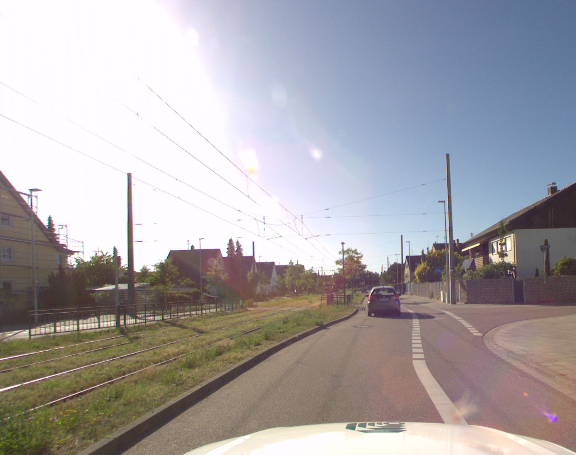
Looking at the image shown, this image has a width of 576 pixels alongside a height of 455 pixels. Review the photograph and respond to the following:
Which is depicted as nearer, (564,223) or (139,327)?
(139,327)

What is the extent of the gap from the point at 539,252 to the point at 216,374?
28881 millimetres

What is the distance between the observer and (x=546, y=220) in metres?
25.9

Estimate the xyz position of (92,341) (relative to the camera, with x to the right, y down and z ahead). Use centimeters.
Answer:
(-628, 385, 1338)

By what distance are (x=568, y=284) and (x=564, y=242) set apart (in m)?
6.44

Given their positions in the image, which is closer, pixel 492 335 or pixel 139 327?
pixel 492 335

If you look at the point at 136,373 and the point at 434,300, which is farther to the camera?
the point at 434,300

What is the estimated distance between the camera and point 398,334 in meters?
10.4

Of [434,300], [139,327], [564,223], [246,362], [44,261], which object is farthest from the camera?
[44,261]

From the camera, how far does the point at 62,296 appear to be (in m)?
34.7

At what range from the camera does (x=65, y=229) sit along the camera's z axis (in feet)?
130

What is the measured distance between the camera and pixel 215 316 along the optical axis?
75.4ft

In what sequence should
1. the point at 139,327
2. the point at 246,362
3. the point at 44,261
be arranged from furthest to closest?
the point at 44,261
the point at 139,327
the point at 246,362

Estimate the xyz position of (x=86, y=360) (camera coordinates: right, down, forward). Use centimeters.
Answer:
(-441, 303, 906)

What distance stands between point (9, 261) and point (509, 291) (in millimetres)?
39684

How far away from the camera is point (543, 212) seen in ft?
85.6

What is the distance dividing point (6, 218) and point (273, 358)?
38055 millimetres

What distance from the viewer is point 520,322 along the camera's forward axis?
12006 millimetres

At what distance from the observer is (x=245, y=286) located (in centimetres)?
6883

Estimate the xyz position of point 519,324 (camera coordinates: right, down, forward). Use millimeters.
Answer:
(8268, 3335, 11184)

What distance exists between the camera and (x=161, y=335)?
13.3 m

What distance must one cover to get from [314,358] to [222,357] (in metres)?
1.87

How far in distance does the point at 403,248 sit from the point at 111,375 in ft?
204
